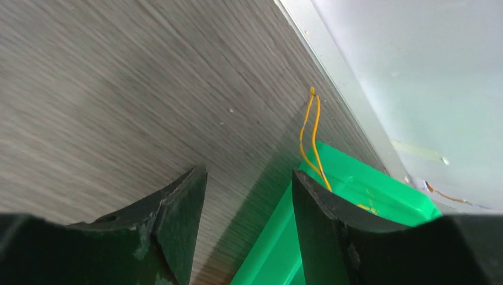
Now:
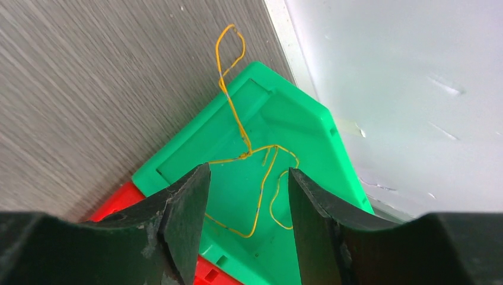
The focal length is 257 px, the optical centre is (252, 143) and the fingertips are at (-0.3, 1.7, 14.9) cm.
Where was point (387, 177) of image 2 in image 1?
[475, 194]
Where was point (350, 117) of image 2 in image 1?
[428, 145]
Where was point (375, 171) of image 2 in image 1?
[460, 190]
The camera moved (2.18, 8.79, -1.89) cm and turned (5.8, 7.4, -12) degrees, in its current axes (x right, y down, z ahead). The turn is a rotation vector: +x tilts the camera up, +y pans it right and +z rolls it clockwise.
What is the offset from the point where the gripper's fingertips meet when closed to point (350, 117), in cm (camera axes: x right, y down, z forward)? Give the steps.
In image 1: (428, 145)
Lens distortion: small
Without the rotation = (428, 145) rotated by (-5.8, -7.4, 12) degrees = (378, 201)
Parallax in y = 201 - 117 = 84 px
Pixels from centre = 201 - 143 = 58 px
Depth = (focal length × move down - pixels from centre × move ahead) / parallax = (257 × 8.79 - 58 × (-1.89)) / 84 = (2259.03 - (-109.62)) / 84 = 2368.65 / 84 = 28.2 cm
Right of the camera = (x - centre x) × depth / focal length = (350 - 252) × 28.2 / 257 = 10.8 cm
Down from the camera = (y - centre y) × depth / focal length = (117 - 143) × 28.2 / 257 = -2.9 cm
From the fingertips = (right, down, depth) - fingertips = (10.8, -2.9, 28.2) - (-0.3, 1.7, 14.9) = (11.1, -4.6, 13.3) cm
Between the fingers? no
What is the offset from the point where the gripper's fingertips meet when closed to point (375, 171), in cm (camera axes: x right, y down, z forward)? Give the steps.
In image 1: (460, 190)
Lens distortion: small
Without the rotation = (460, 190) rotated by (-5.8, -7.4, 12) degrees = (400, 249)
Parallax in y = 249 - 171 = 78 px
Pixels from centre = 249 - 143 = 106 px
Depth = (focal length × move down - pixels from centre × move ahead) / parallax = (257 × 8.79 - 106 × (-1.89)) / 78 = (2259.03 - (-200.34)) / 78 = 2459.37 / 78 = 31.5 cm
Right of the camera = (x - centre x) × depth / focal length = (375 - 252) × 31.5 / 257 = 15.1 cm
Down from the camera = (y - centre y) × depth / focal length = (171 - 143) × 31.5 / 257 = 3.4 cm
From the fingertips = (right, down, depth) - fingertips = (15.1, 3.4, 31.5) - (-0.3, 1.7, 14.9) = (15.4, 1.7, 16.6) cm
Between the fingers? no
